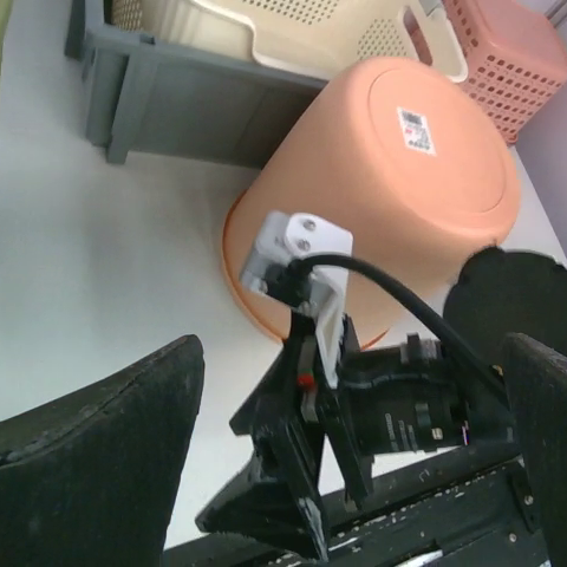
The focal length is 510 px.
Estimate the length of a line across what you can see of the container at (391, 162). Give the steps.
Actual size ≈ 18.4 cm
Edges: (296, 125), (429, 294)
Size in the image = √((429 - 296)² + (294 - 125)²) = 215 px
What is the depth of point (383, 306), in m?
0.49
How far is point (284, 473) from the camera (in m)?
0.23
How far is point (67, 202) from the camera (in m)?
0.49
